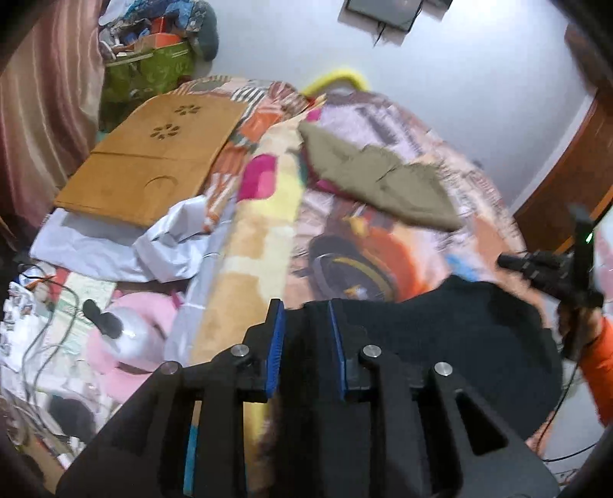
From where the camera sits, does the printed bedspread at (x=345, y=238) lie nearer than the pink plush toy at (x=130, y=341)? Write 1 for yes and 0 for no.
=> 0
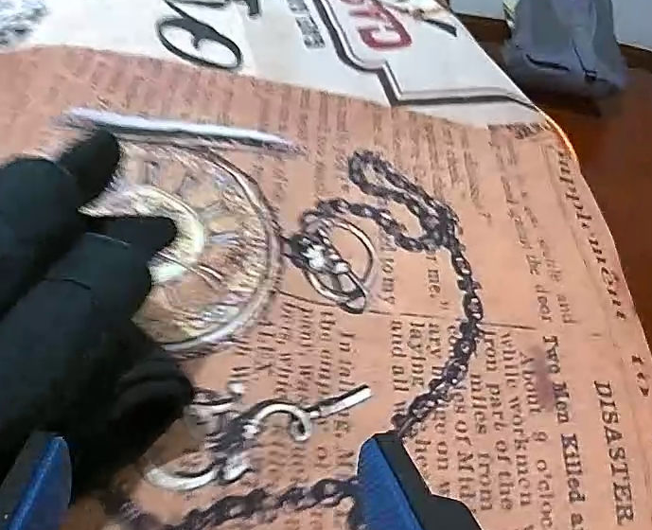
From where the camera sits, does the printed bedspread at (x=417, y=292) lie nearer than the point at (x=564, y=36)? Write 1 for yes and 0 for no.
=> 1
